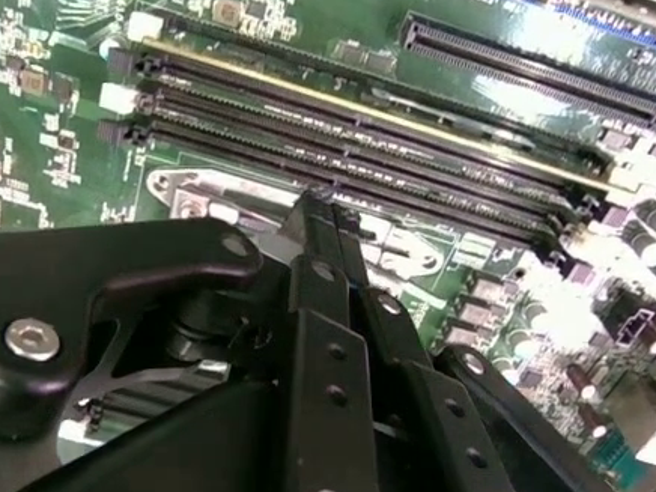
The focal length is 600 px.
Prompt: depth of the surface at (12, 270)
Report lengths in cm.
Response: 7.7

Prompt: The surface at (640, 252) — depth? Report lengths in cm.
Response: 20.3

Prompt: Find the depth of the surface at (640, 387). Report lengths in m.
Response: 0.227

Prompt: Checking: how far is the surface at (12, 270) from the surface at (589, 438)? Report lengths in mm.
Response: 241

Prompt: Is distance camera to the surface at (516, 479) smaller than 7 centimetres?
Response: Nope

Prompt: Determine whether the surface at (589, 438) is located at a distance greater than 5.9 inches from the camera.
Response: Yep

